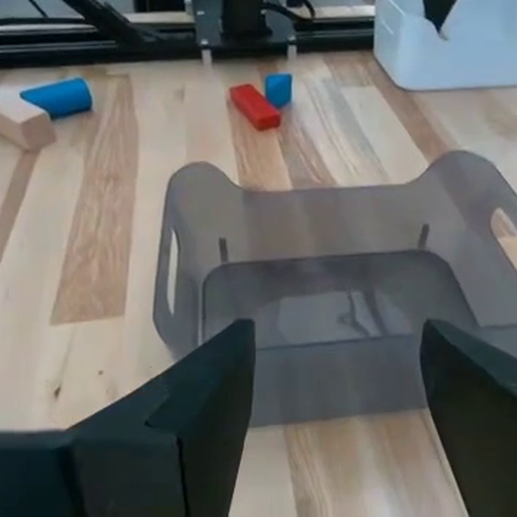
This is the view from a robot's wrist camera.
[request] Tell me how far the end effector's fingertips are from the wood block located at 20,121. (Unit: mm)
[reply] 418
